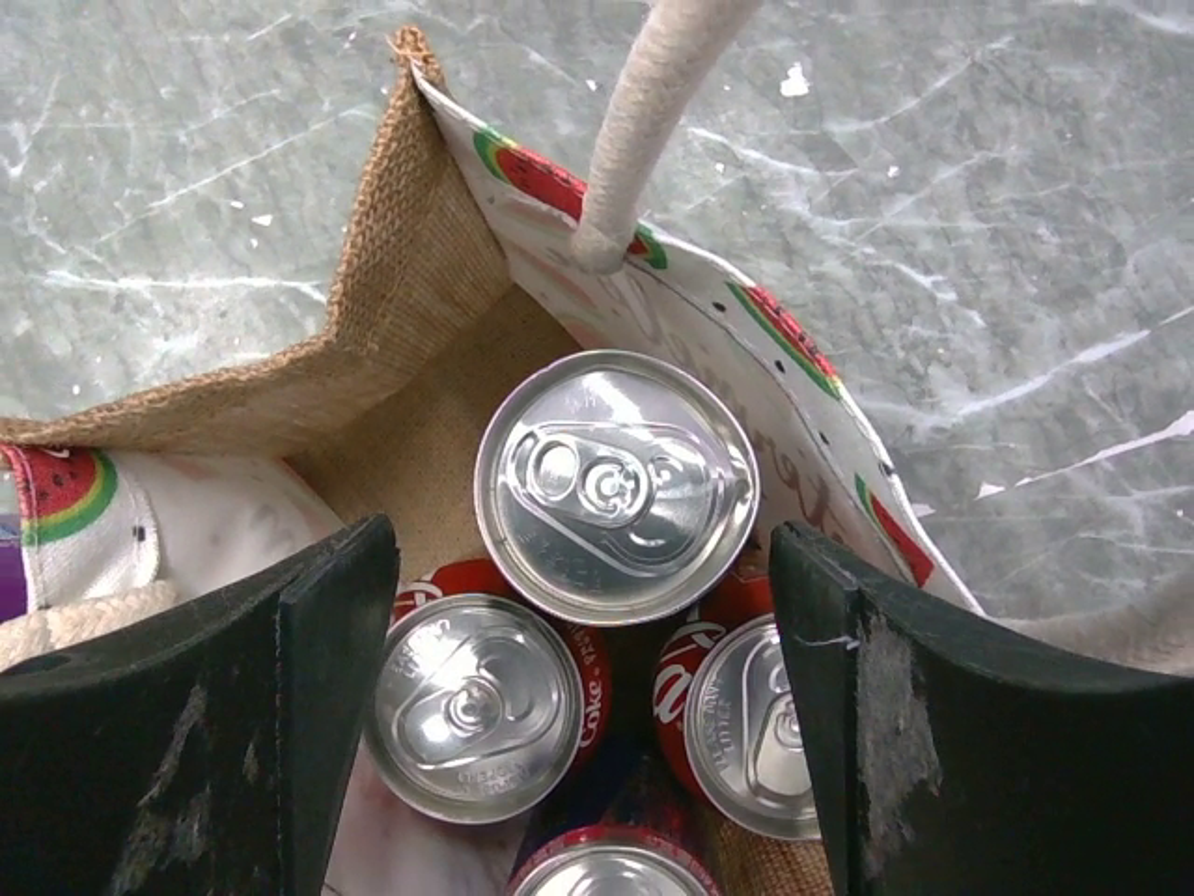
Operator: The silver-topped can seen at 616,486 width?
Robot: Approximately 5.3 cm
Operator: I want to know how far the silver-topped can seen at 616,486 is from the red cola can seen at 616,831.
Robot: Approximately 7.6 cm
